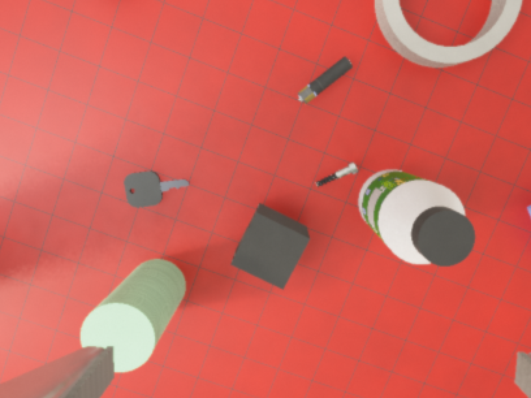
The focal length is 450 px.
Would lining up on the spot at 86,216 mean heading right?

no

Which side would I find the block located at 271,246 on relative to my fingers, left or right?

Hmm, left.

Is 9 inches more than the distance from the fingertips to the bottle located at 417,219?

yes

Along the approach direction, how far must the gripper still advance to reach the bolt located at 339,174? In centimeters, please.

22.7 centimeters forward.

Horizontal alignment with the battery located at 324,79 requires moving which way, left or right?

Right, judging by the image.

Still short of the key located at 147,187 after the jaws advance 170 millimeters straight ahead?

yes

